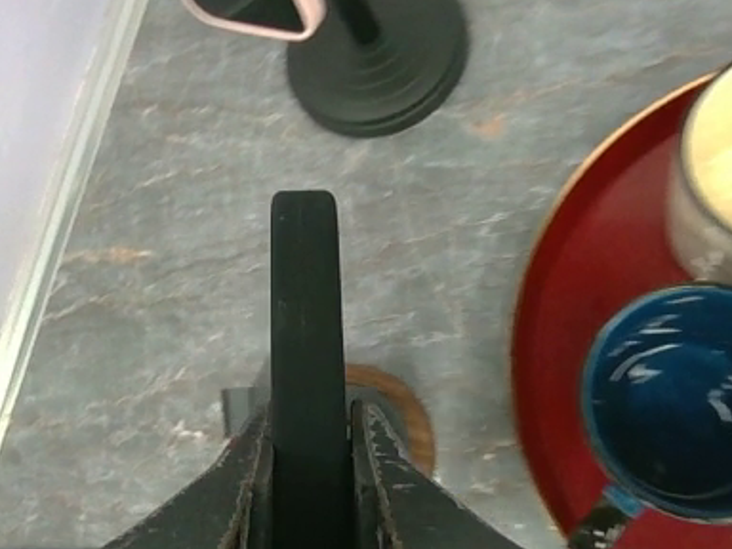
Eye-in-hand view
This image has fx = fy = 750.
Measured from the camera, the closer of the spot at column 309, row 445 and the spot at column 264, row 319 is the spot at column 309, row 445.
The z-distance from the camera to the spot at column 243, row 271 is 44.7 cm.
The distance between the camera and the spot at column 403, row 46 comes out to 44.0 cm.
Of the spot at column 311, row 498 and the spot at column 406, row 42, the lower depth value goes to the spot at column 311, row 498.
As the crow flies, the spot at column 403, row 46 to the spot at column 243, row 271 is 16.0 cm.
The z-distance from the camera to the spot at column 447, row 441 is 38.5 cm.
